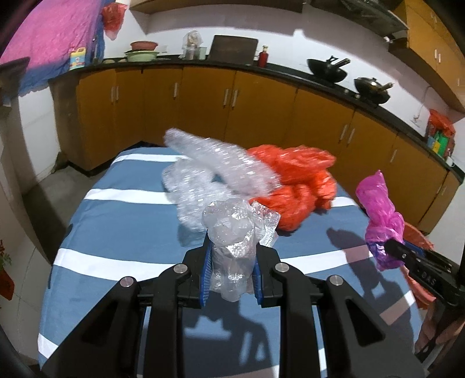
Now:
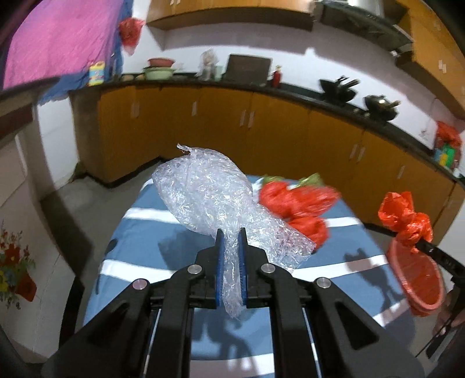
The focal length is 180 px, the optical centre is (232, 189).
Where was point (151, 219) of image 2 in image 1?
[112, 199]
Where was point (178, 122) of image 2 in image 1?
[160, 104]
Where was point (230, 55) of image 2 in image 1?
[215, 36]
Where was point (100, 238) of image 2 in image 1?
hidden
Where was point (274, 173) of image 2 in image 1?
hidden
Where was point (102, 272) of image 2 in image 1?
[55, 263]
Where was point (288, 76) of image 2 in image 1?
[275, 56]
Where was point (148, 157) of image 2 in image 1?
[130, 142]
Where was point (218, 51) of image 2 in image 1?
[202, 33]
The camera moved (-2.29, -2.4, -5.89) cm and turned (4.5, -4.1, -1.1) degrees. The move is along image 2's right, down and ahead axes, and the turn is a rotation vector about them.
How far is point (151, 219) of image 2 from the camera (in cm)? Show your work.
Match in image 1: (112, 199)
Lens distortion: too large to triangulate
Depth ~ 31.3 cm
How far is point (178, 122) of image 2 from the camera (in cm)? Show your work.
Match in image 1: (160, 104)
Lens distortion: too large to triangulate
Depth ~ 129.7 cm
